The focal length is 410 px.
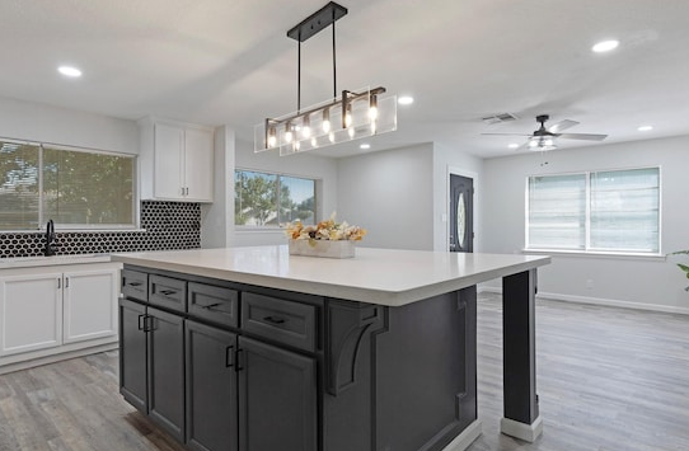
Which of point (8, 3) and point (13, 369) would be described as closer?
point (8, 3)

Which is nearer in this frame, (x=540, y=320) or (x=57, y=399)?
(x=57, y=399)

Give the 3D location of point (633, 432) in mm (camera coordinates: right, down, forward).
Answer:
(1619, 1162, 2307)

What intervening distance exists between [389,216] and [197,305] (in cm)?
454

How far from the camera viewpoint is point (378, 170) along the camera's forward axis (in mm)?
6331

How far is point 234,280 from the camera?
1.64 m

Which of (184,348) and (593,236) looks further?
(593,236)

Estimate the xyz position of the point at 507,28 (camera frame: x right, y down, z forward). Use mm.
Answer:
(960, -1158, 2473)

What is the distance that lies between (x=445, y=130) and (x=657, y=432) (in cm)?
361

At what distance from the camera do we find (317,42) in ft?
8.62

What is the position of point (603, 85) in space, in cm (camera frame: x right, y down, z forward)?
(212, -115, 345)

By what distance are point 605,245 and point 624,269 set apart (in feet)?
1.48

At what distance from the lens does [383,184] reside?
6.28 meters

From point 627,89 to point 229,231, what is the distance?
4.08 m

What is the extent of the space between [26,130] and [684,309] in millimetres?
7681

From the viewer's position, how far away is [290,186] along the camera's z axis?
6.23 metres

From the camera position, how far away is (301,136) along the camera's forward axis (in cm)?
254

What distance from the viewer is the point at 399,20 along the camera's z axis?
2.37 meters

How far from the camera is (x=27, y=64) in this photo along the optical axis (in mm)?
2922

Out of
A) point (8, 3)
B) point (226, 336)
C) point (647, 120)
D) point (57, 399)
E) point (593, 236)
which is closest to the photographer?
point (226, 336)

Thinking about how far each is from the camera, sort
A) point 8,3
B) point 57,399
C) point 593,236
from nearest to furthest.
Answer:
1. point 8,3
2. point 57,399
3. point 593,236

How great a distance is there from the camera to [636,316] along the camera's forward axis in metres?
5.19

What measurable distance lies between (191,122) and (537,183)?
5.25 meters
